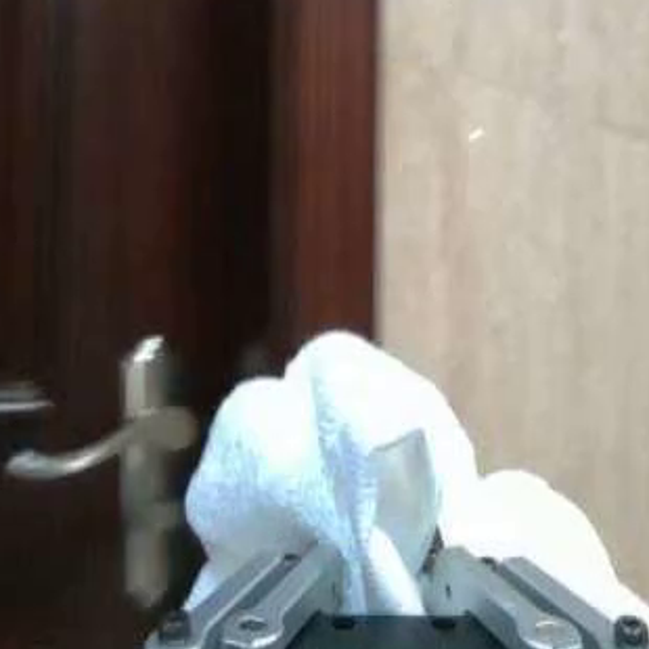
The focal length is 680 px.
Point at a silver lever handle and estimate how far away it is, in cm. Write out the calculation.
Pixel: (164, 430)
Opposite edges: (8, 466), (195, 423)
Size in pixels = sqrt((195 - 8)^2 + (466 - 423)^2) = 192 px
True size ≈ 13.6 cm
Depth = focal length * true size / size in pixels = 680 * 13.6 / 192 = 48.2 cm
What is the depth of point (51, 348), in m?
0.498
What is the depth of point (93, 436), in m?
0.514
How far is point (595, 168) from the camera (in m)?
0.687
